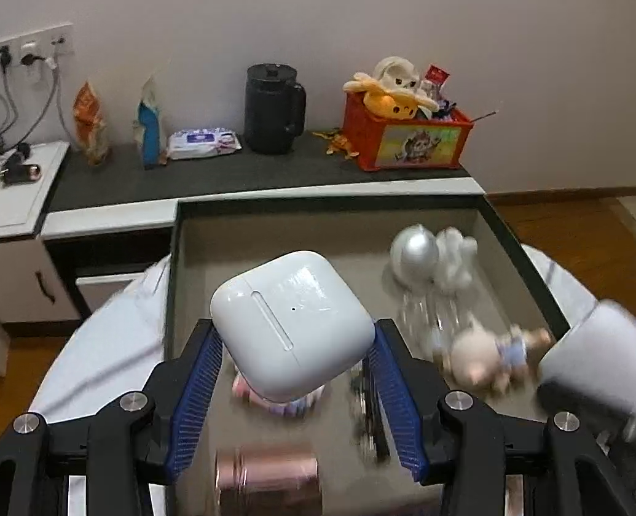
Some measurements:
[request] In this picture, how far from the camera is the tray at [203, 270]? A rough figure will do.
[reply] around 302 millimetres
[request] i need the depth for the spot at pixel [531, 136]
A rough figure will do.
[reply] around 1413 millimetres
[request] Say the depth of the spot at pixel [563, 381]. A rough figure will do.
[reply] around 121 millimetres
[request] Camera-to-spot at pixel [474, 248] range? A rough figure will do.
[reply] around 292 millimetres
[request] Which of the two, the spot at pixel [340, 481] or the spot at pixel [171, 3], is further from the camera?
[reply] the spot at pixel [171, 3]
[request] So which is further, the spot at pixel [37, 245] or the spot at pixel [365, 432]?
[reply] the spot at pixel [37, 245]
